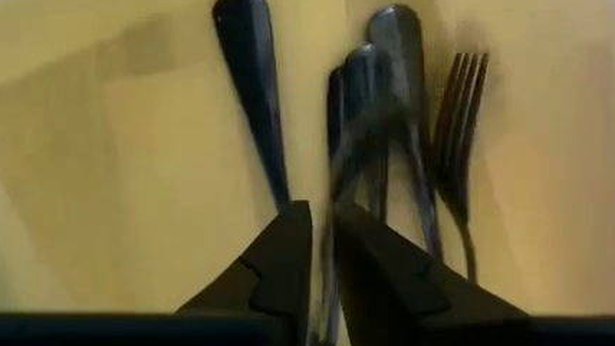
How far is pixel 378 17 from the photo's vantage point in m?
0.16

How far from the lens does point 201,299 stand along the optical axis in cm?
6.4

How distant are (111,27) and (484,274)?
0.17 metres

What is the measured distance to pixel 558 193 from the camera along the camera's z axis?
20.1 centimetres

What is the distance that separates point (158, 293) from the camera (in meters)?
0.18

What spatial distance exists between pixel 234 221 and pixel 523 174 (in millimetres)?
118

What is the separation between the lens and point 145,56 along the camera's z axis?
15.0 centimetres

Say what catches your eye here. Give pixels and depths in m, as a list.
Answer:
- yellow bin [86,154]: 0.155 m

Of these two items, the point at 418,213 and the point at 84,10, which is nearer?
the point at 84,10

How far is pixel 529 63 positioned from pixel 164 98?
0.14 m

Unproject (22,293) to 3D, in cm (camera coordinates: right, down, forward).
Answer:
(-10.1, 4.3, 16.0)

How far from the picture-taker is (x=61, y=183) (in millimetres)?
157

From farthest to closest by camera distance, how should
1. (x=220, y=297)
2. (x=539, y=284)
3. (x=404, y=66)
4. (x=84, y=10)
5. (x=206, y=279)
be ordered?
(x=539, y=284) → (x=206, y=279) → (x=404, y=66) → (x=84, y=10) → (x=220, y=297)

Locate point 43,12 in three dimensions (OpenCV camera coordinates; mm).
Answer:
(-84, -51, 140)

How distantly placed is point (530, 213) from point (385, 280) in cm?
15.2

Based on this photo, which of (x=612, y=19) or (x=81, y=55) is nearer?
(x=81, y=55)

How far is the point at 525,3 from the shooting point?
17.2cm

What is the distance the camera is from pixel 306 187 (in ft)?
0.58
